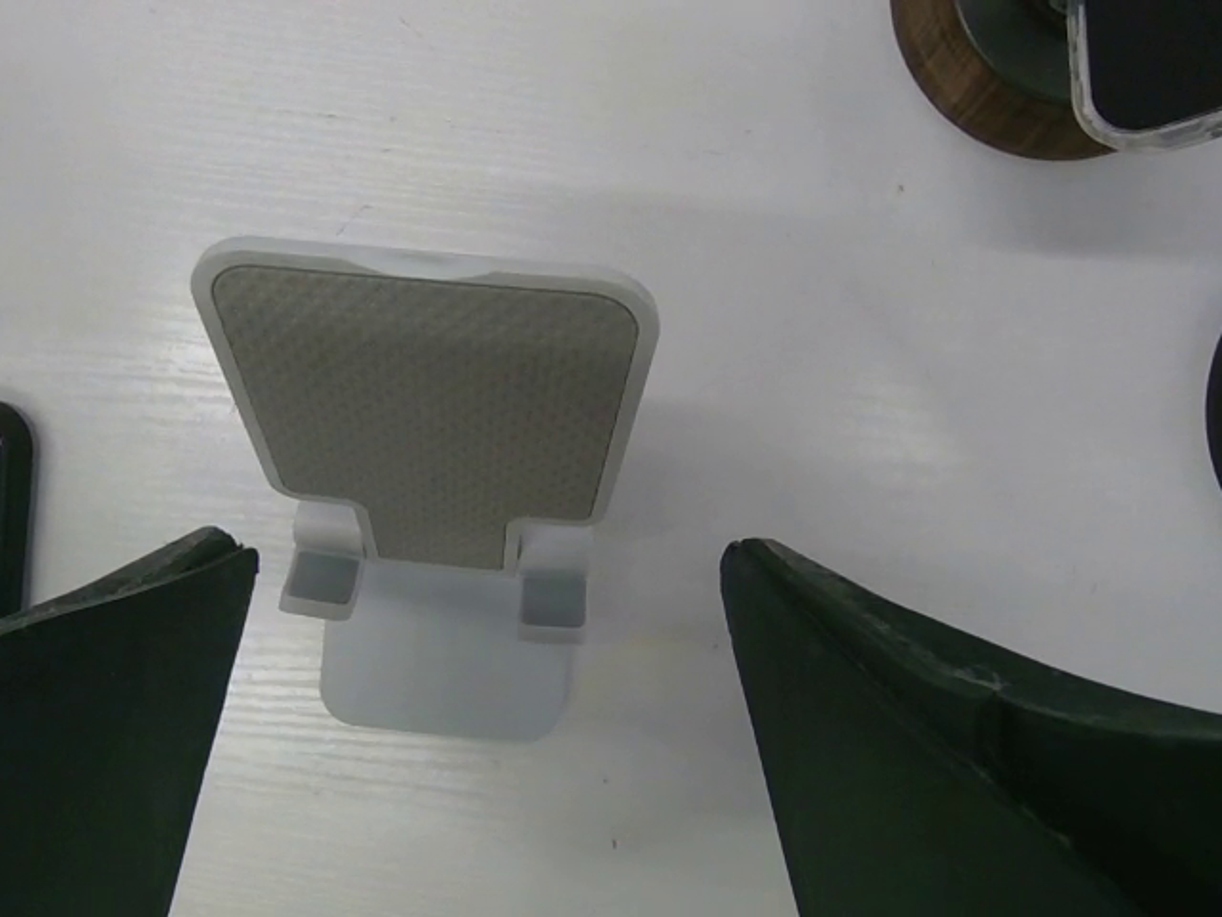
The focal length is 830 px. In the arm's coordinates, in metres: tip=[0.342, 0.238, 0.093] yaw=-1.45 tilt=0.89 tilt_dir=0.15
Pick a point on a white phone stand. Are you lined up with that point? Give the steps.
White phone stand: pixel (434, 373)
Going straight down, the gripper lands at: (487, 546)
Gap right in the picture ≈ -0.007 m
Gap up in the picture ≈ 0.029 m
Picture right, in the arm's axes = (cos(yaw), sin(yaw)) = (cos(-1.45), sin(-1.45)) = (0.121, -0.993)
Picture up, in the arm's axes = (-sin(yaw), cos(yaw)) = (0.993, 0.121)
Move = gap right × picture right + gap up × picture up = -0.007 × (0.121, -0.993) + 0.029 × (0.993, 0.121) = (0.028, 0.010) m
Target = tip + move = (0.342, 0.238) + (0.028, 0.010) = (0.370, 0.248) m
Length of the move = √(0.028² + 0.010²) = 0.030 m
Lined up (within 0.02 m)? 0.030 ≥ 0.02, so no
